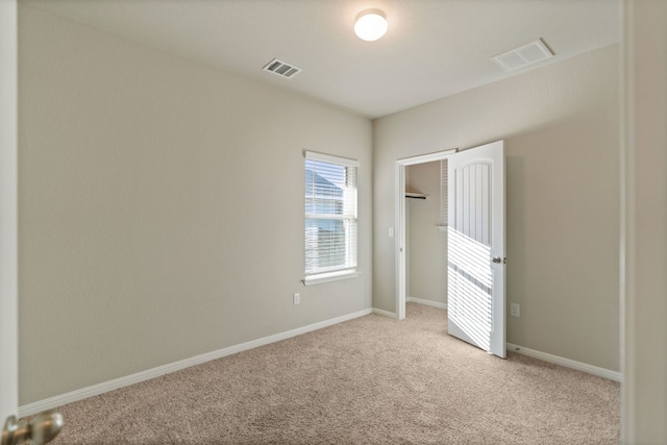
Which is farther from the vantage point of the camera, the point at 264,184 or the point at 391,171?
the point at 391,171

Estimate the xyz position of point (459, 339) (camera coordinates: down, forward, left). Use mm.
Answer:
(1283, 3473, -1381)

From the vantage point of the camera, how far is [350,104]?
12.9 ft

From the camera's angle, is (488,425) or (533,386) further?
(533,386)

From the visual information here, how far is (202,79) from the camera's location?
2908 millimetres

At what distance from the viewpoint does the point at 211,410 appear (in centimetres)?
215

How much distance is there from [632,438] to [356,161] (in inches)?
158

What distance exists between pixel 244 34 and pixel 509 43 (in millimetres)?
2135

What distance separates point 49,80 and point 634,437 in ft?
10.5

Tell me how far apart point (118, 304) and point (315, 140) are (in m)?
2.57

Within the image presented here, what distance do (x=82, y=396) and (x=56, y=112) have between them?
80.3 inches

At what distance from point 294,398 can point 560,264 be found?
2.58m

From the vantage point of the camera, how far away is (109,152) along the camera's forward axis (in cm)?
242

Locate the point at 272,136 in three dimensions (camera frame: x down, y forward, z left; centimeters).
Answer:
(-93, 341, 66)

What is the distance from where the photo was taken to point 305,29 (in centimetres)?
239

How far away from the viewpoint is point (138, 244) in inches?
101

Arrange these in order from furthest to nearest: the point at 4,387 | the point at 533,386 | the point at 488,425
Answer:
the point at 533,386 > the point at 488,425 > the point at 4,387

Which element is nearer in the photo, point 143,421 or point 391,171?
point 143,421

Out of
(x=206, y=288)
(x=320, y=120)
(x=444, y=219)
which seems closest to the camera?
(x=206, y=288)

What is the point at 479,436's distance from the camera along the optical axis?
73.6 inches

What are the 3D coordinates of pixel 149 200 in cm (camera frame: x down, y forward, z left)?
(-18, 261, 152)

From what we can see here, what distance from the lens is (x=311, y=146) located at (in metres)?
3.76

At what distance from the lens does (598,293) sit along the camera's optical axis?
2.66m
